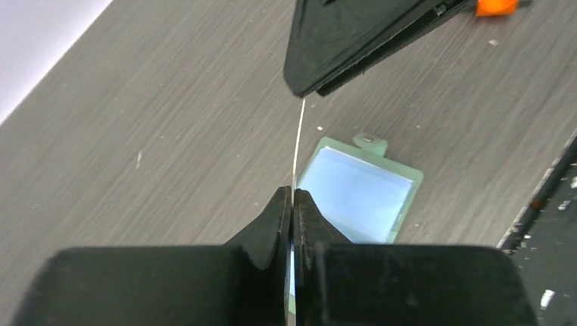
[INFO] the surface at <94, 290> depth from viewpoint: 3.1 cm
[INFO] camera depth of the surface at <541, 205>: 24.6 cm
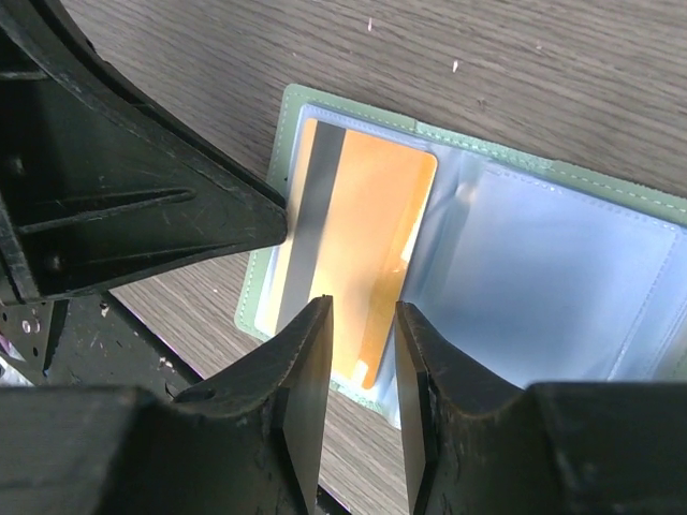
[INFO] the surface at <260, 348> depth from viewpoint: 10.2 cm
[INFO] camera depth of the surface at <651, 158>: 11.7 cm
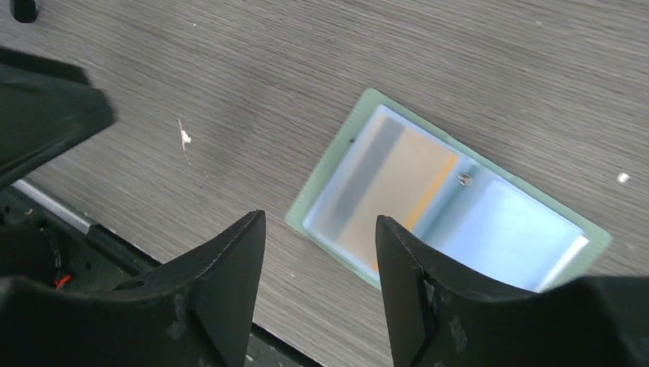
[INFO] the surface at <368, 254> depth from viewpoint: 22.0 cm
[INFO] camera depth of the surface at <201, 135>: 25.9 cm
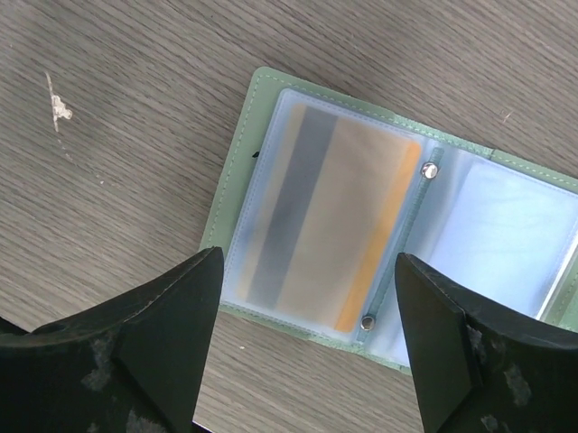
[INFO] the surface at <392, 175> depth from viewpoint: 16.0 cm
[INFO] camera depth of the surface at <267, 65>: 15.9 cm
